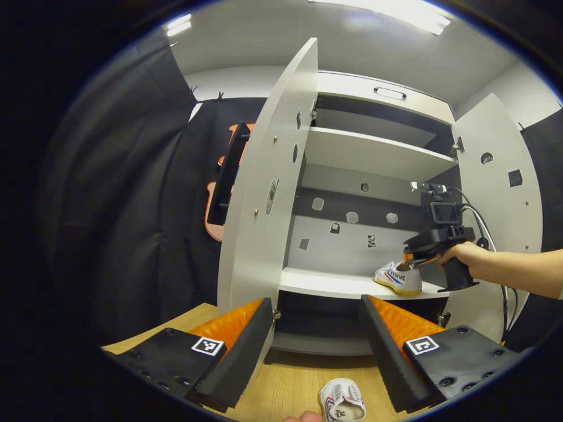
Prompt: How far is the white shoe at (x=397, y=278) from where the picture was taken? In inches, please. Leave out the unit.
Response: 13.3

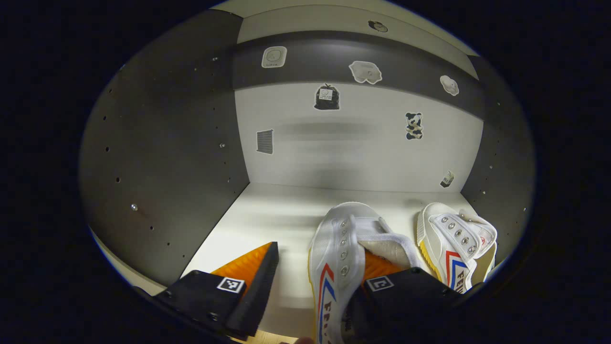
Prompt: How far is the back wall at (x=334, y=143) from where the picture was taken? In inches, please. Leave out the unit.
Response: 8.5

